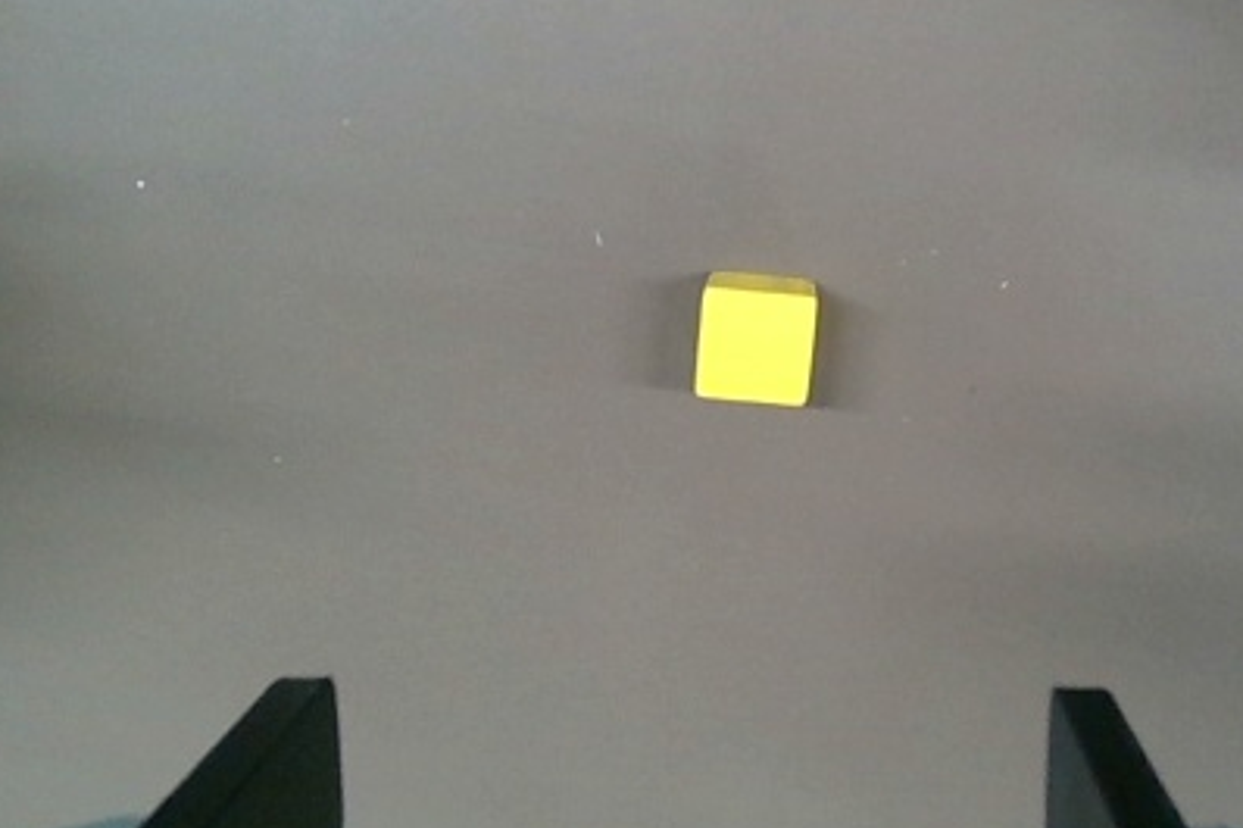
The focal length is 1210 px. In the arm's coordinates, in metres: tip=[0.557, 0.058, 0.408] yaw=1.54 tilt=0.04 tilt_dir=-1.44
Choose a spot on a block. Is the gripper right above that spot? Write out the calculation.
Block: at (760, 320)
Where the gripper would land: (787, 311)
Offset right in the picture ≈ -0.012 m
Offset up in the picture ≈ -0.004 m
Picture right, in the arm's axes = (cos(yaw), sin(yaw)) = (cos(1.54), sin(1.54)) = (0.031, 1.000)
Picture up, in the arm's axes = (-sin(yaw), cos(yaw)) = (-1.000, 0.031)
Move = offset right × picture right + offset up × picture up = -0.012 × (0.031, 1.000) + (-0.004) × (-1.000, 0.031) = (0.004, -0.012) m
Target = tip + move = (0.557, 0.058) + (0.004, -0.012) = (0.561, 0.046) m
Length of the move = √(0.004² + (-0.012)²) = 0.013 m
Lined up (within 0.02 m)? 0.013 < 0.02, so yes
